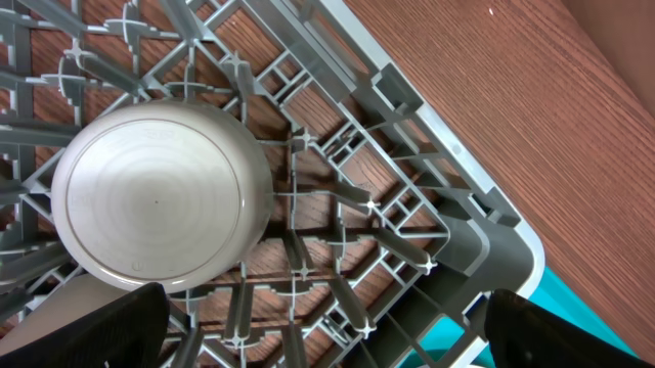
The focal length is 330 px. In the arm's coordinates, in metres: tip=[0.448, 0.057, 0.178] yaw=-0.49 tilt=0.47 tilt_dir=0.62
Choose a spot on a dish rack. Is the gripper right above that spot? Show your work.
Dish rack: at (469, 254)
Going straight down, the gripper lands at: (279, 217)
Error right in the picture ~ 0.142 m
Error up in the picture ~ -0.025 m
Picture right, in the arm's axes = (cos(yaw), sin(yaw)) = (cos(-0.49), sin(-0.49)) = (0.882, -0.471)
Picture up, in the arm's axes = (-sin(yaw), cos(yaw)) = (0.471, 0.882)
Move = error right * picture right + error up * picture up = 0.142 * (0.882, -0.471) + (-0.025) * (0.471, 0.882) = (0.113, -0.089) m
New position = tip + move = (0.448, 0.057) + (0.113, -0.089) = (0.561, -0.032) m
Distance to move = sqrt(0.113**2 + (-0.089)**2) = 0.144 m
Lined up (within 0.02 m)? 0.144 >= 0.02, so no
